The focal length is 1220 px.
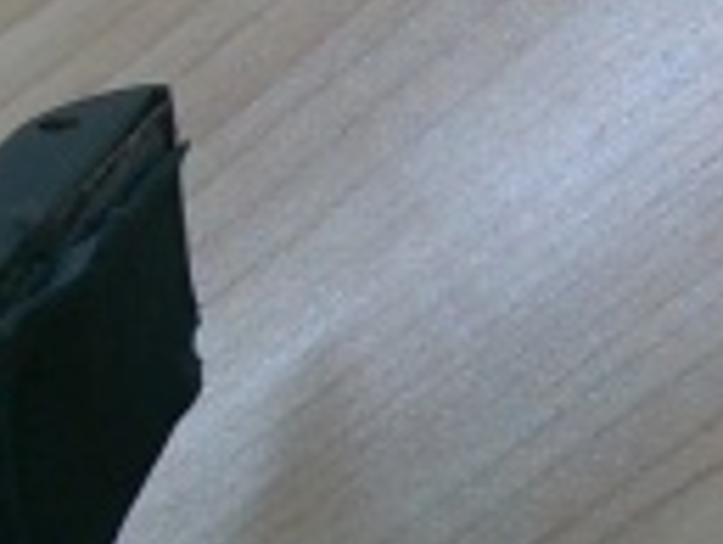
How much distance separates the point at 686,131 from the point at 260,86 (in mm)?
51

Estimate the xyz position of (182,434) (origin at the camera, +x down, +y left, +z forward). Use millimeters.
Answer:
(17, 19, 135)

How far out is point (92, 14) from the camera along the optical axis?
5.99 inches

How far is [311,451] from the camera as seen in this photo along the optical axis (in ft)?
0.436

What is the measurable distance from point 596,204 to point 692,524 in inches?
1.44

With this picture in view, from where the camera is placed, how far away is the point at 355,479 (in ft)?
0.432

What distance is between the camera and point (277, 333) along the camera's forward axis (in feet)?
0.450

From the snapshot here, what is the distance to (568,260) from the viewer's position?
0.443 ft

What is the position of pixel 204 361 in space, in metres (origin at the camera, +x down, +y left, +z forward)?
(0.010, 0.017, 0.138)

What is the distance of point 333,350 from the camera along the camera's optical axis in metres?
0.136

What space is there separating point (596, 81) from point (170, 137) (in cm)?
5.7

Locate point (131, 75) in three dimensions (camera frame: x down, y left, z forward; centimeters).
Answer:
(-2.4, 2.7, 14.9)

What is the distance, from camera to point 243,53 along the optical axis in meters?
0.148

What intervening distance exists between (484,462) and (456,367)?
1.1 centimetres

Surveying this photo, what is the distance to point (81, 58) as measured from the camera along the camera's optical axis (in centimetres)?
15.1

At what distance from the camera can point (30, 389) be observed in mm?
80

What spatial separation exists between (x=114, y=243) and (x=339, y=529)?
0.051 metres
